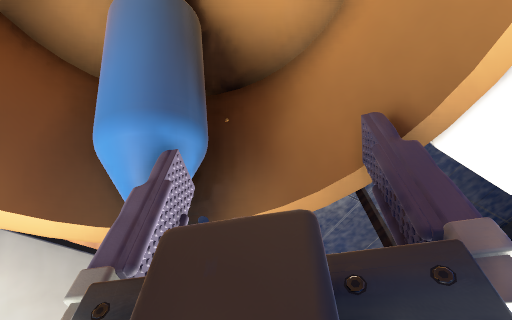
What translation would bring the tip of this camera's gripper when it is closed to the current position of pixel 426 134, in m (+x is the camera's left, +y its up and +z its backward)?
(-0.074, 0.009, 0.016)

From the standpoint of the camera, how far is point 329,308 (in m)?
0.040

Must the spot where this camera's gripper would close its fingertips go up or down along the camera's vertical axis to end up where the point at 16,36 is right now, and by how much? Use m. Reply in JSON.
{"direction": "up", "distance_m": 0.095}

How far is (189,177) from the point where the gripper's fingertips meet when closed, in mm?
48

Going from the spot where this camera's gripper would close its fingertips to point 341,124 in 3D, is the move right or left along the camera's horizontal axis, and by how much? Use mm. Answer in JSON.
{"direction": "right", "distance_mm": 47}

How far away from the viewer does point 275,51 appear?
271mm

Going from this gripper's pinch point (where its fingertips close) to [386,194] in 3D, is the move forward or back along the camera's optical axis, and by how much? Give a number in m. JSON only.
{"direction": "back", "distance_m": 0.037}

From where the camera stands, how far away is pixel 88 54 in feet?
0.850

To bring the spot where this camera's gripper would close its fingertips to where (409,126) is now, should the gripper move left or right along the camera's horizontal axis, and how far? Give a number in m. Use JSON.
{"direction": "right", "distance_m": 0.068}

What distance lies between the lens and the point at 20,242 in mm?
1288

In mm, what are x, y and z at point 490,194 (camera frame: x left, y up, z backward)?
(-1291, -190, -1626)

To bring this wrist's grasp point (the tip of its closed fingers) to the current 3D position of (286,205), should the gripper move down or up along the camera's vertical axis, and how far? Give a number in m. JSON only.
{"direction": "down", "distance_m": 0.031}

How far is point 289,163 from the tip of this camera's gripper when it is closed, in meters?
0.044

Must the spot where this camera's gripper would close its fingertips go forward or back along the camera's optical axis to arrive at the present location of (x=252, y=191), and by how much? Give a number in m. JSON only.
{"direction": "forward", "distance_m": 0.040}

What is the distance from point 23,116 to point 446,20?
0.857 ft

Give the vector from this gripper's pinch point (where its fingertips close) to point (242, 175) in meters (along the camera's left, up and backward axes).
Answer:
(0.018, -0.014, -0.053)

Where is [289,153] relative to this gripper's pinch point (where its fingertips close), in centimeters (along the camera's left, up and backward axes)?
(-1.5, 0.1, -4.7)

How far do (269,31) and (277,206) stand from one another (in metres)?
0.160

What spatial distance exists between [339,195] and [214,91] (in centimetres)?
17.8

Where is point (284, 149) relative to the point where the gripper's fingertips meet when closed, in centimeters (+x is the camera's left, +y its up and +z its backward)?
(-1.2, 0.4, -5.3)
